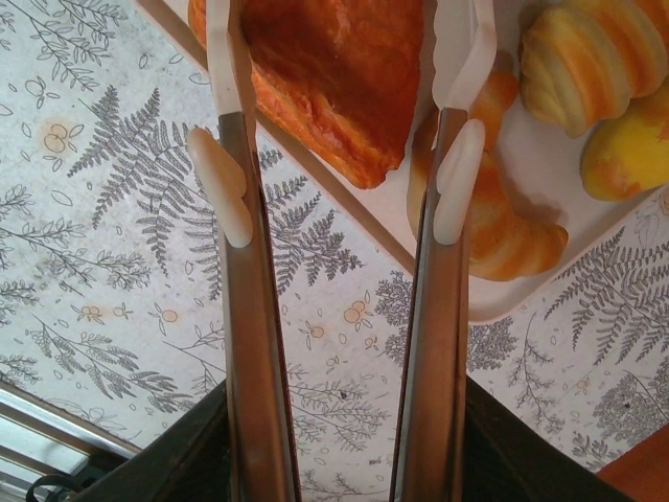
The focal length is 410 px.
Q1. Which is at less depth: the curved golden roll seen at x=512, y=235 or the striped croissant seen at x=580, y=58?
A1. the striped croissant

Q2. how far away is the flat orange pastry seen at x=335, y=73 from the camera in this shot
A2. about 0.146 metres

Q3. So how far is the point at x=483, y=107 from the striped croissant seen at x=580, y=58?
A3. about 0.043 metres

Q4. Find the depth of the point at x=483, y=107.
A4. about 0.186 metres

